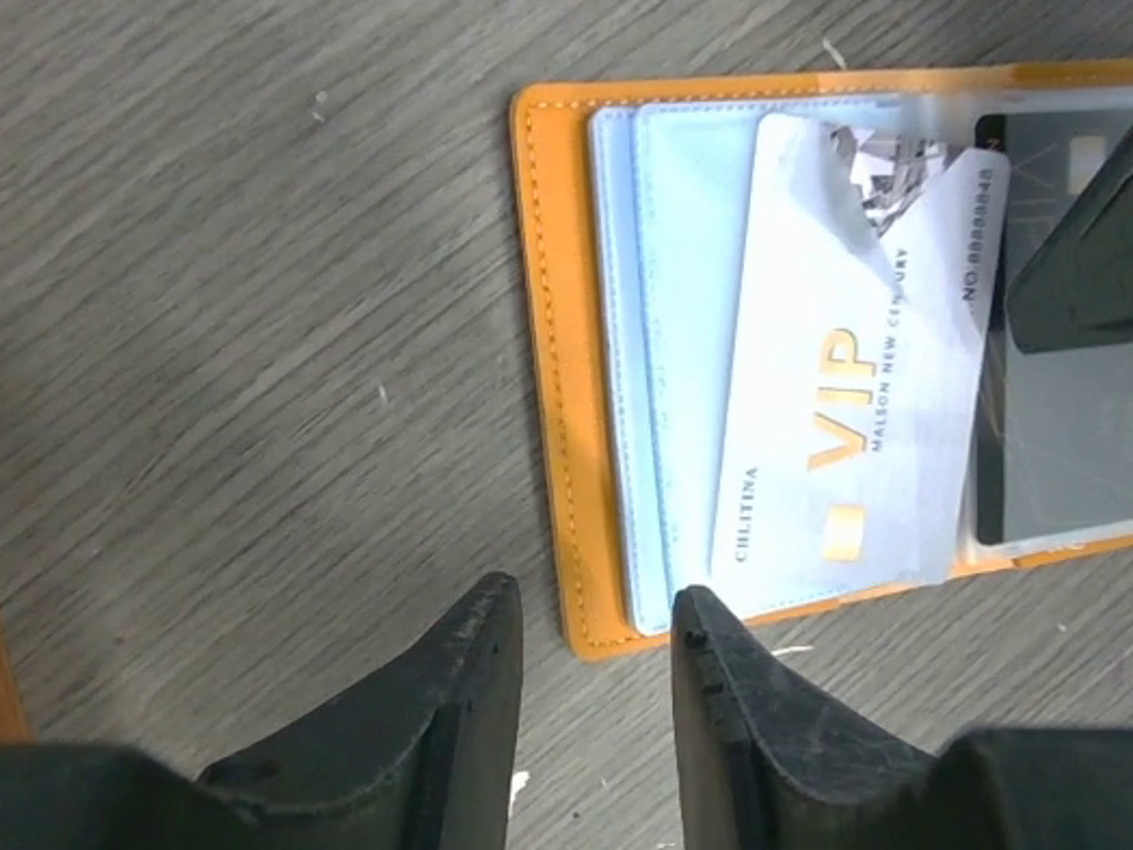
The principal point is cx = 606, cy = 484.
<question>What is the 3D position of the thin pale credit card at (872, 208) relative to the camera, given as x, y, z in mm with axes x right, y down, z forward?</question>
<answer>49, -50, 171</answer>
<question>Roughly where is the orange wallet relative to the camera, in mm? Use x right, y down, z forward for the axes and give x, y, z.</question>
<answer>-9, -63, 156</answer>
